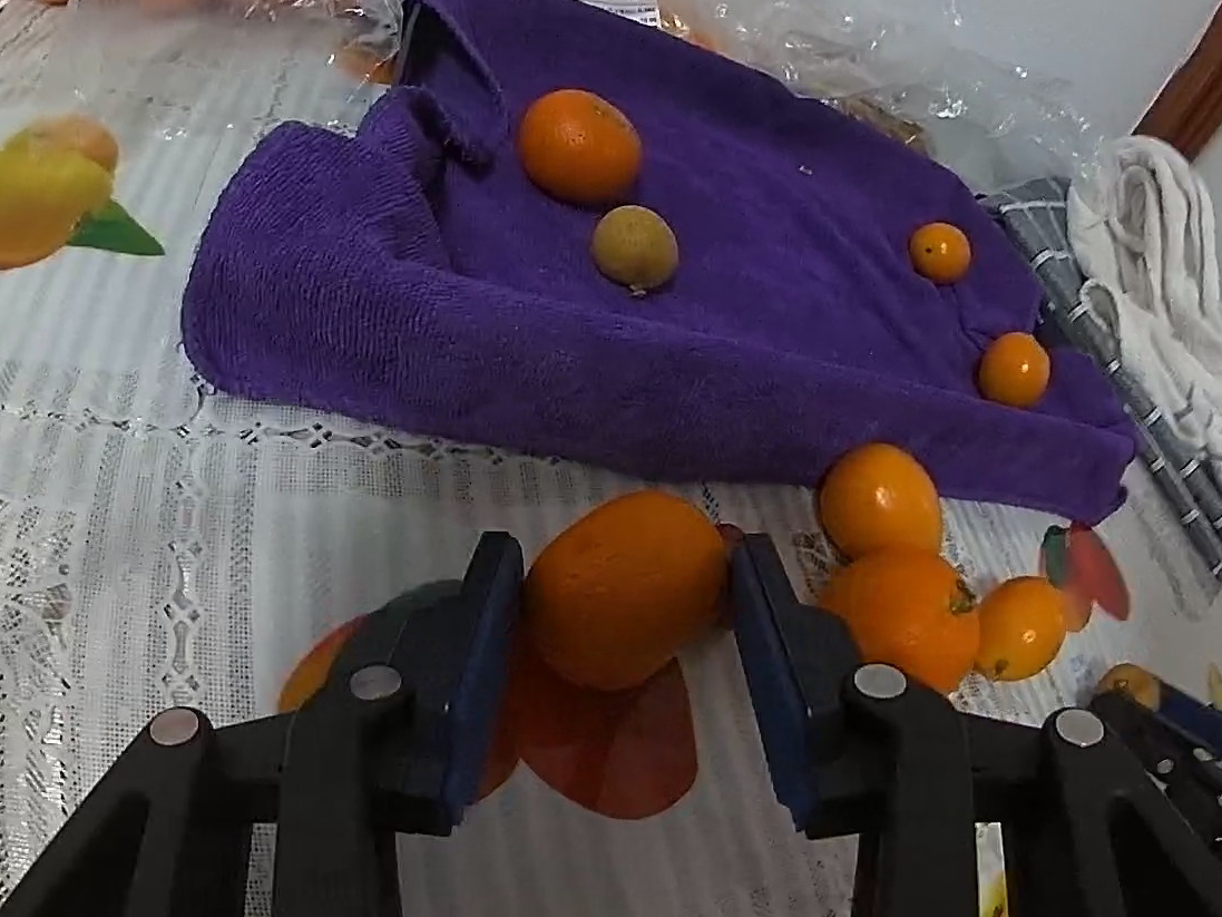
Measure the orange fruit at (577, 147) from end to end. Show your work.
Physical size ≈ 4.2 cm
Edge pixels: (521, 119), (636, 177)
Size in the image = √((636 − 521)² + (177 − 119)²) = 129 px
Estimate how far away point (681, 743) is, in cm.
12.6
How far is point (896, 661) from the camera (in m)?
0.132
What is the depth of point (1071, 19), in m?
0.448
